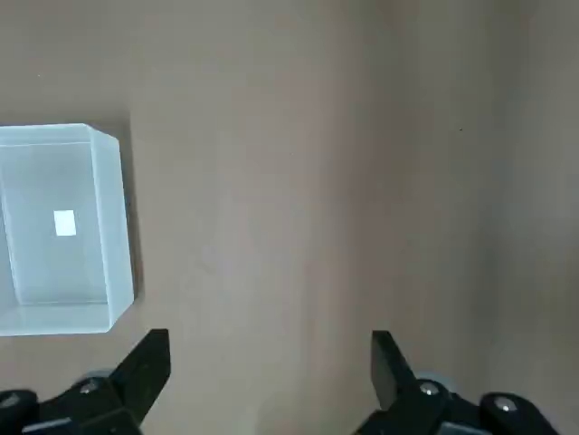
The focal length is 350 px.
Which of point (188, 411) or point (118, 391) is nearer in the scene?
point (118, 391)

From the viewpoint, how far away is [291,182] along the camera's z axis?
0.618m

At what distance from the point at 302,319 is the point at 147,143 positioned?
1.379 ft

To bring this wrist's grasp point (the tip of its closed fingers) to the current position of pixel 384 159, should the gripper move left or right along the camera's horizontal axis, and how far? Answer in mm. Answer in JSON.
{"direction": "right", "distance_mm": 172}

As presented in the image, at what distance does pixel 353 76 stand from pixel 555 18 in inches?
13.60

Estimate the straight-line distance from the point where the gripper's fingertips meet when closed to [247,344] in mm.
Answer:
538

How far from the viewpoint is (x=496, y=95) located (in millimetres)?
596

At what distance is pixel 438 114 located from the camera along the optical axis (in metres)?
0.601

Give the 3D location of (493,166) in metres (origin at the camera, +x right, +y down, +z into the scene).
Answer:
(0.355, -0.099, 0.611)

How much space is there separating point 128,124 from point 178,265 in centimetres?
26.3

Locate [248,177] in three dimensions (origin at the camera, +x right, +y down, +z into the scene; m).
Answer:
(-0.075, -0.080, 0.617)

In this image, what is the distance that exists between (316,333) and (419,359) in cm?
20.2

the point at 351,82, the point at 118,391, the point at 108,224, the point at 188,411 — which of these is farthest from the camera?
the point at 188,411

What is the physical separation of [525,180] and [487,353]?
32.7cm

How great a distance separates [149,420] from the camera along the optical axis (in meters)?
0.681

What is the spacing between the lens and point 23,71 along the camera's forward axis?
0.596m

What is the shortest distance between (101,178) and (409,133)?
1.677ft

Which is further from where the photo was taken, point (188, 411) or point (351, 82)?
point (188, 411)

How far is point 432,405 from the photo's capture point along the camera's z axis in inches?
3.53

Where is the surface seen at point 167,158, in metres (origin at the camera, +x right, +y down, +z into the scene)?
(-0.216, -0.113, 0.613)

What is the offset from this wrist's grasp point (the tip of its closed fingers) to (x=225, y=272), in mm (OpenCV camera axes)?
(-111, 40, 484)

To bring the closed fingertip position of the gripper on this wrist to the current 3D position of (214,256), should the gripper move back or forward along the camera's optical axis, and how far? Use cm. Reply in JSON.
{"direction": "forward", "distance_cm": 48.0}

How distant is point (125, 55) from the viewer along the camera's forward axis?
59.1 cm

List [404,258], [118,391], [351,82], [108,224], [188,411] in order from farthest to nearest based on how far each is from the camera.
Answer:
1. [188,411]
2. [404,258]
3. [351,82]
4. [108,224]
5. [118,391]

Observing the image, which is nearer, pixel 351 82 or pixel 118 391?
pixel 118 391

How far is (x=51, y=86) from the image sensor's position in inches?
23.56

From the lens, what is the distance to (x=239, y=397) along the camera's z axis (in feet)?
2.208
